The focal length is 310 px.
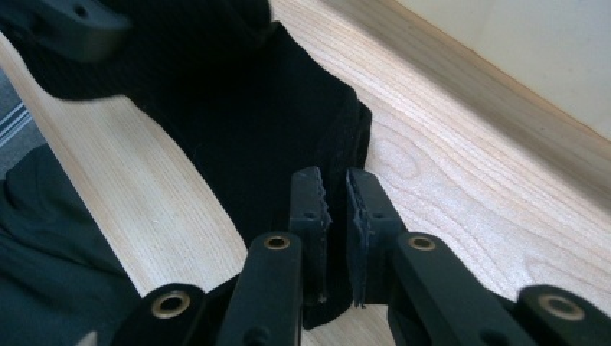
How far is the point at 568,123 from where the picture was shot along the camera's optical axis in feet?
0.43

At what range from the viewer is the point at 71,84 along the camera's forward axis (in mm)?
102

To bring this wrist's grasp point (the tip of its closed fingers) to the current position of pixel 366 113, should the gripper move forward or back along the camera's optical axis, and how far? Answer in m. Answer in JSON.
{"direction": "forward", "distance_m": 0.032}

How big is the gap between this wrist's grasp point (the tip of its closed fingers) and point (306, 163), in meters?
0.02

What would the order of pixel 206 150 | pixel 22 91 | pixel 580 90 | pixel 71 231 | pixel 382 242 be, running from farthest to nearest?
pixel 71 231, pixel 22 91, pixel 206 150, pixel 580 90, pixel 382 242

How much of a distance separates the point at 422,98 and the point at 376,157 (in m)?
0.04

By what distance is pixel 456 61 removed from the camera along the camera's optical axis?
150 mm

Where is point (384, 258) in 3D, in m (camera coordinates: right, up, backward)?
(0.020, -0.021, -0.078)

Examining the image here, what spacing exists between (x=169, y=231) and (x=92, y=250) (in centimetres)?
11.7

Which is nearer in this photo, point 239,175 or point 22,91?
point 239,175

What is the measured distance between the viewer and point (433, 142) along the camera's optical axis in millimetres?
142

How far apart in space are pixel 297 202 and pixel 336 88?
7.5 cm

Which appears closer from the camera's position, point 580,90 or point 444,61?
point 580,90

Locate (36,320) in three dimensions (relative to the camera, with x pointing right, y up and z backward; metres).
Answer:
(-0.185, -0.102, -0.215)

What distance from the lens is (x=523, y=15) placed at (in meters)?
0.11

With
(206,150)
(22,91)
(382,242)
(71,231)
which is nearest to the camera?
(382,242)

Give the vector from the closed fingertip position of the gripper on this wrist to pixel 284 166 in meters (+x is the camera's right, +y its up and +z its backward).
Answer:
(-0.017, 0.011, -0.020)

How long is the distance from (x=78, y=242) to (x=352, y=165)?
0.22 metres

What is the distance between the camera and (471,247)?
0.415ft

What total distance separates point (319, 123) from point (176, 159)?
0.08m

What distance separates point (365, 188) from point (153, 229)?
116 millimetres

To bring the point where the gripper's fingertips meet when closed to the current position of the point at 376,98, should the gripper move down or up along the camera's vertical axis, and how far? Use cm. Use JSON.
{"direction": "up", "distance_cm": 4.5}

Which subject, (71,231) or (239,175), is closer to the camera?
(239,175)

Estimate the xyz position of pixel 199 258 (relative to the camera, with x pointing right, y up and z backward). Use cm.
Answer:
(-4.9, -4.0, -14.8)

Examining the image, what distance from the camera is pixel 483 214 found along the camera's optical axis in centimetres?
12.9

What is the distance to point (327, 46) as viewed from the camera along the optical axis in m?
0.17

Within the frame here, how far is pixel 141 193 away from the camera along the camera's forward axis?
0.16 meters
